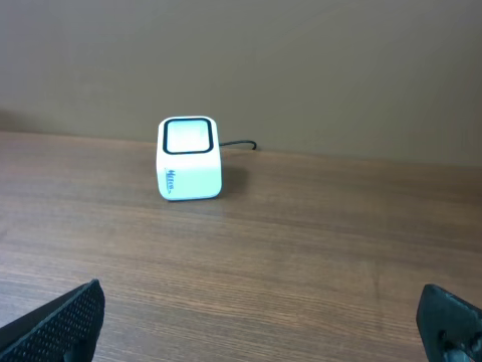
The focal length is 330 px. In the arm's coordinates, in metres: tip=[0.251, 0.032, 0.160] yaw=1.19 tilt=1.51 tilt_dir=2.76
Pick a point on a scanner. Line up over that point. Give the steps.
Scanner: pixel (189, 159)
Spot straight below the gripper: below the image
Gap right in the image ~ -0.101 m
Gap up in the image ~ 0.349 m
Image right, in the arm's axes = (cos(yaw), sin(yaw)) = (cos(1.19), sin(1.19)) = (0.372, 0.928)
Image up, in the arm's axes = (-sin(yaw), cos(yaw)) = (-0.928, 0.372)
Move = gap right * image right + gap up * image up = -0.101 * (0.372, 0.928) + 0.349 * (-0.928, 0.372) = (-0.361, 0.036) m
New position = tip + move = (0.251, 0.032) + (-0.361, 0.036) = (-0.110, 0.068) m
Distance to move = sqrt((-0.361)**2 + 0.036**2) = 0.363 m
Already lined up (within 0.02 m)? 0.363 >= 0.02, so no
